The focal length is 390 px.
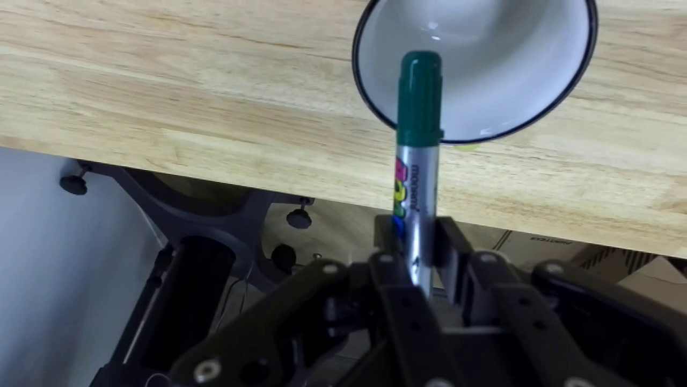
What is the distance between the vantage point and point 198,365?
8.2 centimetres

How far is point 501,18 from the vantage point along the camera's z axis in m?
0.226

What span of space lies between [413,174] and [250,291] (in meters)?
2.150

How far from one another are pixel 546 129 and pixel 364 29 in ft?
0.661

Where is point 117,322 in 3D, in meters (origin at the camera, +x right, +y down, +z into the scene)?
(-1.048, 0.581, 1.812)

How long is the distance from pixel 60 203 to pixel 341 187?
51.53 inches

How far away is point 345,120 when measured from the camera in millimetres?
318

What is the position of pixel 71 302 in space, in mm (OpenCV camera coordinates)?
(-1028, 400, 1481)

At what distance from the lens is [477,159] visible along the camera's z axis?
0.334m

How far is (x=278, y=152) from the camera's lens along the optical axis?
0.363m

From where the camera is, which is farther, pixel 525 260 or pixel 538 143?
pixel 525 260

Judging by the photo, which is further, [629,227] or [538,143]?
[629,227]

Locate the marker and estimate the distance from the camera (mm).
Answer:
[418,172], 155 mm

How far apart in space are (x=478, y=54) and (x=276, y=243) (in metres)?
1.788

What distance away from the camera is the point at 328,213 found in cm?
166.1

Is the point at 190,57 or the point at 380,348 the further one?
the point at 190,57

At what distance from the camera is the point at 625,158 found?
311 mm

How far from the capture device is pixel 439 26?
9.41 inches
